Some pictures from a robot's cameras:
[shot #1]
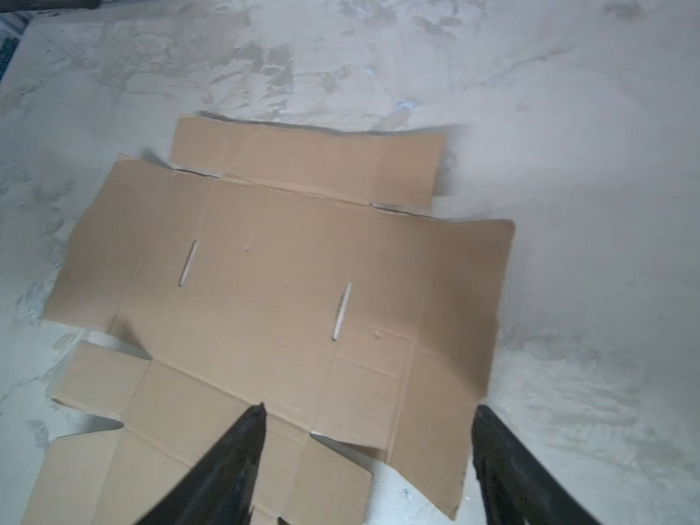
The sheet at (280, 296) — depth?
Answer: 9.1 inches.
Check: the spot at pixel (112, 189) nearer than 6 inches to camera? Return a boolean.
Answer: False
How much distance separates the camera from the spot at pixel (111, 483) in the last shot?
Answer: 9.5 inches.
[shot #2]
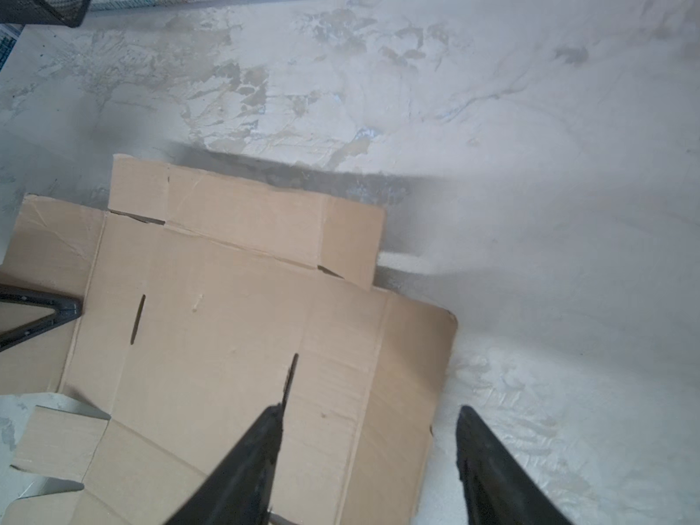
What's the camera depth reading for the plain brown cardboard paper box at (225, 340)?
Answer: 8.9 inches.
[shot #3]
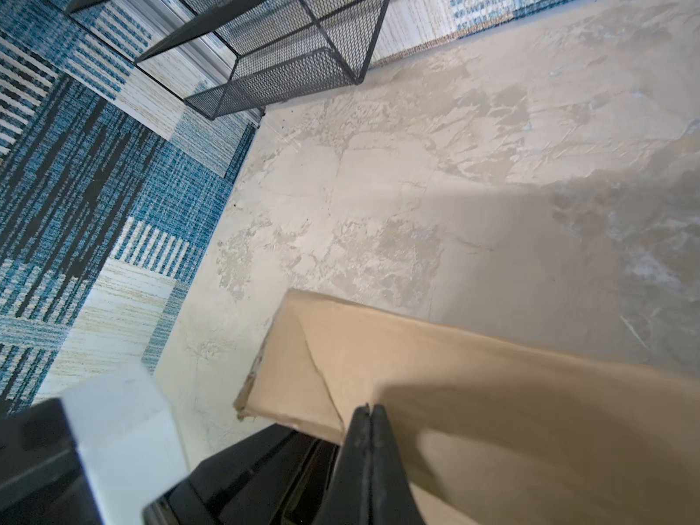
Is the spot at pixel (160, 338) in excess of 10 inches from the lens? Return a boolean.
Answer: True
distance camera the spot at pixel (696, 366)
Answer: 5.9 inches.
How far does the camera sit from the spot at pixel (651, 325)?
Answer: 6.5 inches.
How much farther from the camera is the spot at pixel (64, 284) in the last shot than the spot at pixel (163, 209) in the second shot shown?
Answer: 8.7 inches.
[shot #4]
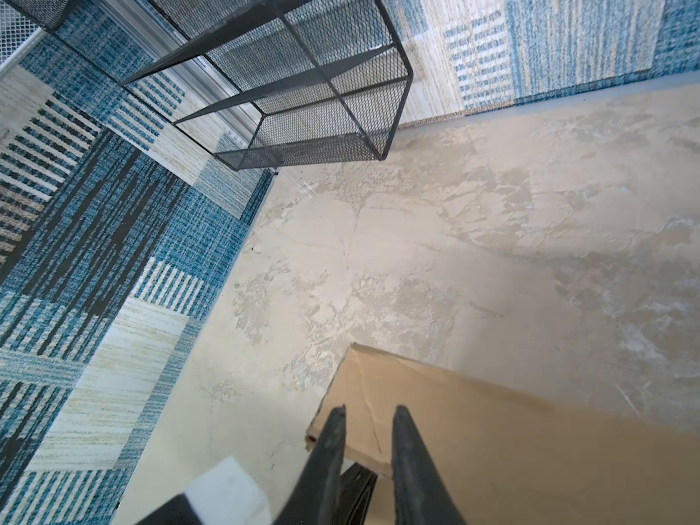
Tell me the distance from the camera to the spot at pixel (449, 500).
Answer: 2.4 inches.
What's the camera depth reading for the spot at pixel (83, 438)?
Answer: 19.7 inches.
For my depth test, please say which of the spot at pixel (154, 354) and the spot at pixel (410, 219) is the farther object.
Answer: The spot at pixel (154, 354).
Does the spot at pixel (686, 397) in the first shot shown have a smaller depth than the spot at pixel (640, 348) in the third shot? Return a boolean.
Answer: True
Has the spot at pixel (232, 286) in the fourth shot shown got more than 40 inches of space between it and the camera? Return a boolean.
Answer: False
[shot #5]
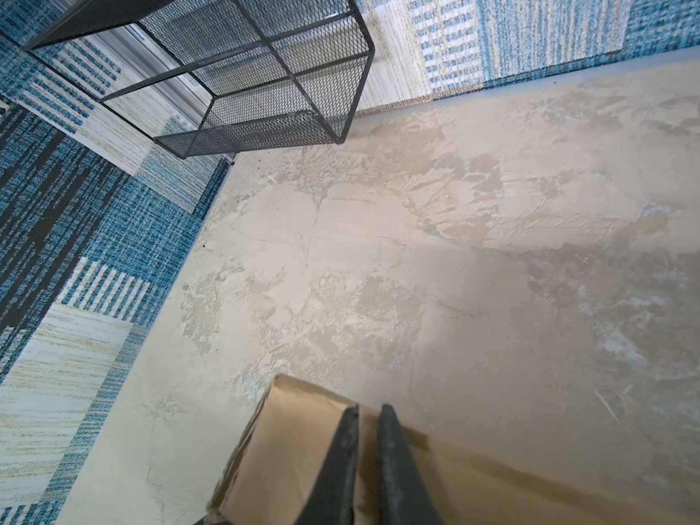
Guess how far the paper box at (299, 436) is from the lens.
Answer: 4.5 inches.
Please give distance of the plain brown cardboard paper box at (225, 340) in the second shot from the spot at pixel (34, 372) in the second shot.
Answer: 7.2 inches.
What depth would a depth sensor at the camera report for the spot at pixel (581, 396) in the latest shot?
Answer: 7.4 inches.
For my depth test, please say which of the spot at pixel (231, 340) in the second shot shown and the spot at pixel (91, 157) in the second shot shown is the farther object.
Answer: The spot at pixel (91, 157) in the second shot shown.
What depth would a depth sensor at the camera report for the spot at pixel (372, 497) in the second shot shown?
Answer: 7.1 inches.
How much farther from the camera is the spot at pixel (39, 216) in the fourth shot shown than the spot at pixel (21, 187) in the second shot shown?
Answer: 2.7 inches.
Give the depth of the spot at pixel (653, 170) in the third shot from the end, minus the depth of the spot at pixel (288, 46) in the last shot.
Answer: -7.7 inches.
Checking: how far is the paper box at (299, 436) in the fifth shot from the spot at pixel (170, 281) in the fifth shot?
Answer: 22.4 inches.
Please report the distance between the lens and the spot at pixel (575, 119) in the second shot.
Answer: 7.7 inches.
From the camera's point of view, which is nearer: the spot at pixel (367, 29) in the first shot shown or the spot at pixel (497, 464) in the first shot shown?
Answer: The spot at pixel (497, 464) in the first shot shown.
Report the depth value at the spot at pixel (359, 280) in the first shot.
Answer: 8.4 inches.
